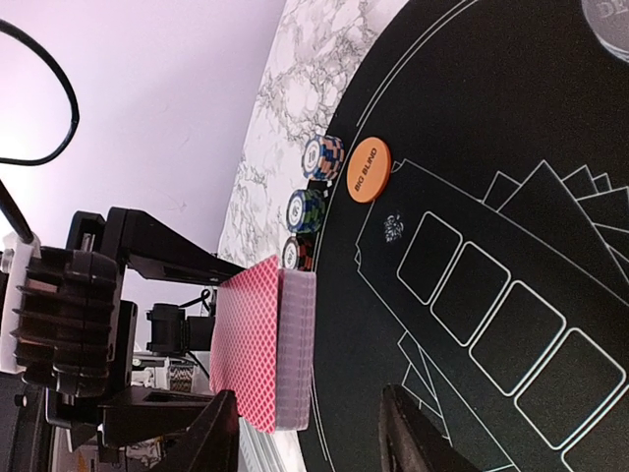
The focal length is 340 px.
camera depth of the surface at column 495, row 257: 14 cm.
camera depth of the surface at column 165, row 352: 48 cm.
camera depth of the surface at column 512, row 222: 14 cm.
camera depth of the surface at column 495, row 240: 15 cm.
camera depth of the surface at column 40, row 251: 6 cm.
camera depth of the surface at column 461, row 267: 16 cm.
